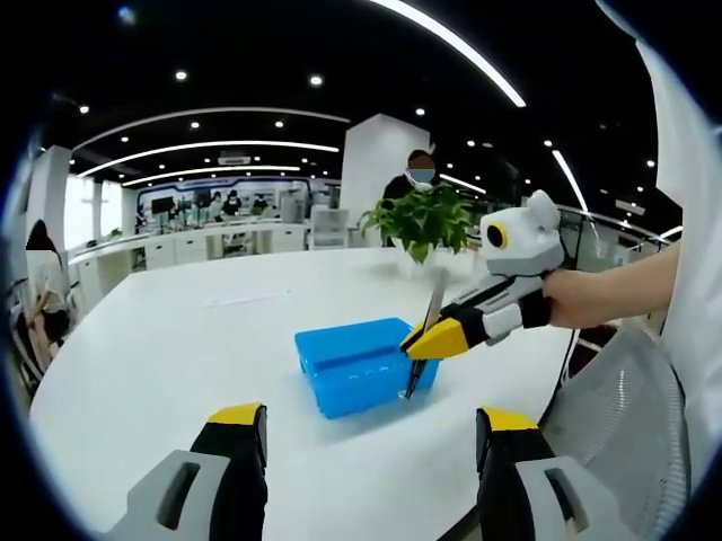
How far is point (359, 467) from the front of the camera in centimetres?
18.1

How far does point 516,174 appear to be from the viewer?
1.540m

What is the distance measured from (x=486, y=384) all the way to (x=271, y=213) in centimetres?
504.8

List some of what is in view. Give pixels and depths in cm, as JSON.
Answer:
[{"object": "potted plant", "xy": [423, 220], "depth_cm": 67.8}]

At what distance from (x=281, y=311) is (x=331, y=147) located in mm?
4664

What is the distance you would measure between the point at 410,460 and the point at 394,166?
10.703 feet

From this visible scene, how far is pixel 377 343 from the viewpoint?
364 millimetres

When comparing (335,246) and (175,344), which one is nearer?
(175,344)

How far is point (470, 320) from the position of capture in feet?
0.572

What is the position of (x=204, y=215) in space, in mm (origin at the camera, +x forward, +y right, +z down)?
(3848, -3530, -1639)

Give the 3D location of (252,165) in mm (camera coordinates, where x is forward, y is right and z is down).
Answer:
(3929, -2524, -2678)

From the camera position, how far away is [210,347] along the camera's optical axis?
32.4 centimetres

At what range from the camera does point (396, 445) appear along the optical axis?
0.208 meters

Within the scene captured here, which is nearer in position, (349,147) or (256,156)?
(349,147)

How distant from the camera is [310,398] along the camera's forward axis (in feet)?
0.869

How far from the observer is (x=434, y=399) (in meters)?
0.277

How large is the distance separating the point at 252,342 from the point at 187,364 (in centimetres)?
12.3

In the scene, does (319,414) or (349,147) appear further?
(349,147)
